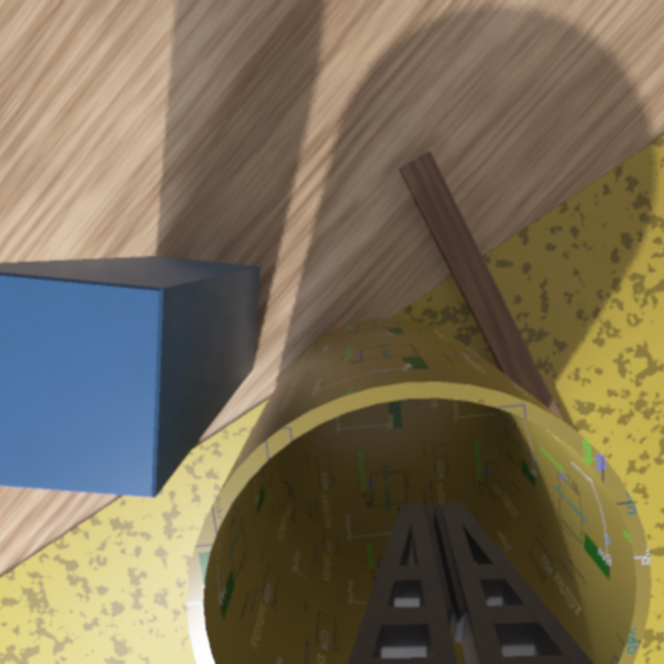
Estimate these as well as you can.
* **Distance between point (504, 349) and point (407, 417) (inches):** 2.5 inches
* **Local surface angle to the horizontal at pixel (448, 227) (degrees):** 0 deg
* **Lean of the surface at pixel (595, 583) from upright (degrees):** 0 deg
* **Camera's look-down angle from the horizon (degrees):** 80 deg
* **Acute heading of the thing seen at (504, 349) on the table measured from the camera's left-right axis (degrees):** 61 deg
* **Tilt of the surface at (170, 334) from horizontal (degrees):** 90 deg
